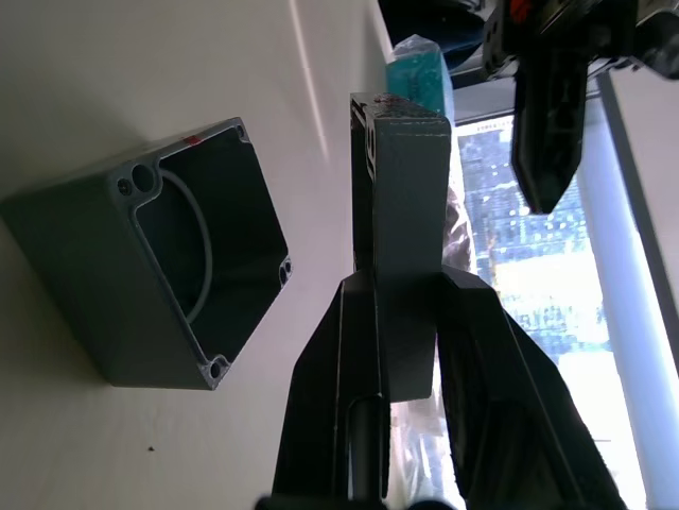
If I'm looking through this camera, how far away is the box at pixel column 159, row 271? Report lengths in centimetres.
Estimated at 11.2 centimetres.

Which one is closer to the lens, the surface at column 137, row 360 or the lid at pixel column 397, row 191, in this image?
The lid at pixel column 397, row 191.

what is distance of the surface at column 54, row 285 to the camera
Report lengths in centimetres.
Roughly 12.0 centimetres.

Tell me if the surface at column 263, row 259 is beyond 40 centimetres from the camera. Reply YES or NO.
NO

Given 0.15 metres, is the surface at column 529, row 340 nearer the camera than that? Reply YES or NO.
YES

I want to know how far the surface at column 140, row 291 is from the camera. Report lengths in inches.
4.5 inches or so.

